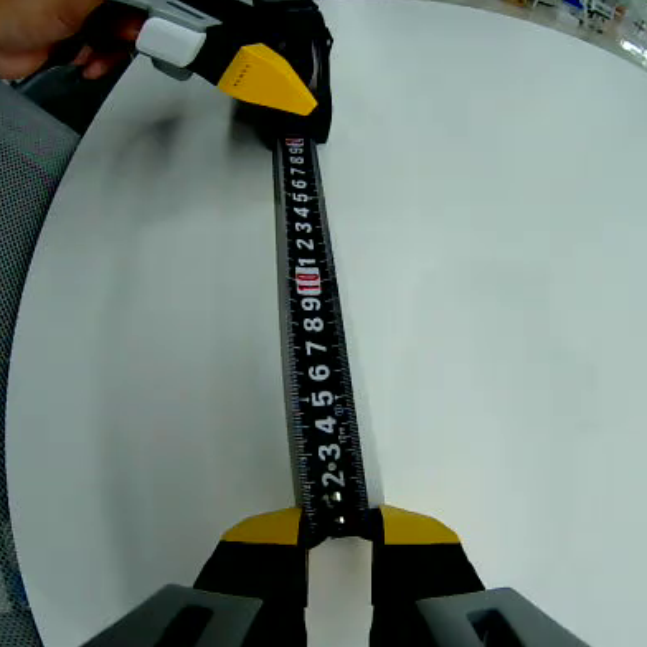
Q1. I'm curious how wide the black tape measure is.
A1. 2.2 centimetres wide.

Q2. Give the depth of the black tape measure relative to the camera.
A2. That's 11.7 centimetres.

